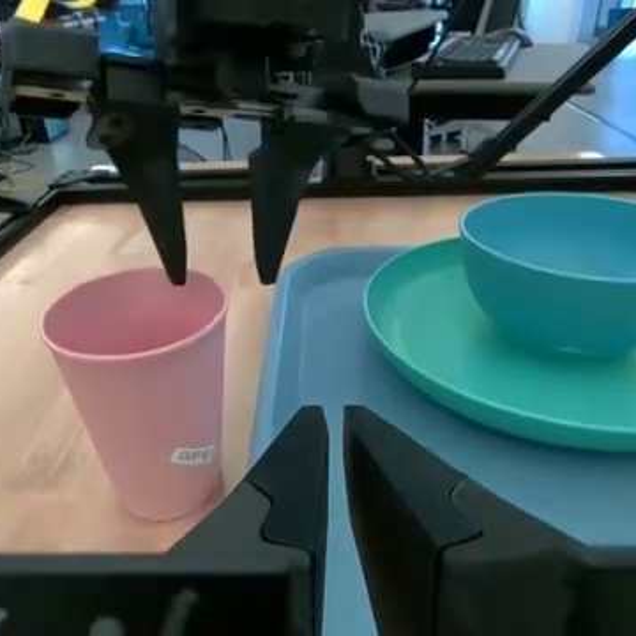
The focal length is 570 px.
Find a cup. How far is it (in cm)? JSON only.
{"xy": [138, 398], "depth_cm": 23.3}
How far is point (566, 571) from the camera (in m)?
0.037
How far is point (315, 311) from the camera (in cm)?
45.1
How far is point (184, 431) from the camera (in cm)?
25.5
